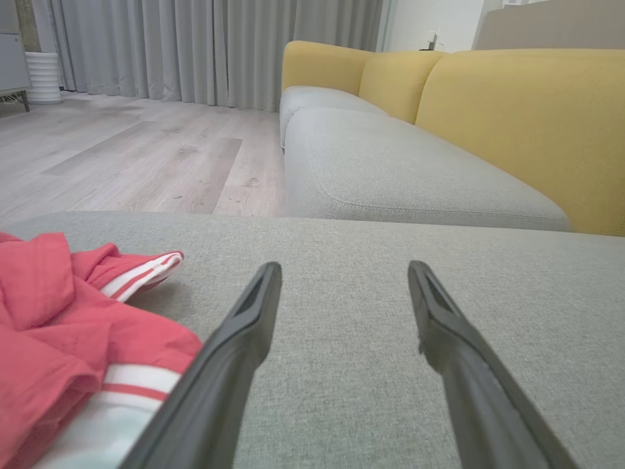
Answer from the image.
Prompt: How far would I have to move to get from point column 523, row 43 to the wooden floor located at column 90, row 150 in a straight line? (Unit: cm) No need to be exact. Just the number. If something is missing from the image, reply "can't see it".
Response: 206

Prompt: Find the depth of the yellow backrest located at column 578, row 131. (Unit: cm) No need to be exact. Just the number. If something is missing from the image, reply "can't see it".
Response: 65

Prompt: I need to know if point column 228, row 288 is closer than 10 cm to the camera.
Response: Nope.

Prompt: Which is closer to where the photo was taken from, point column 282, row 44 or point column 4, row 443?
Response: point column 4, row 443

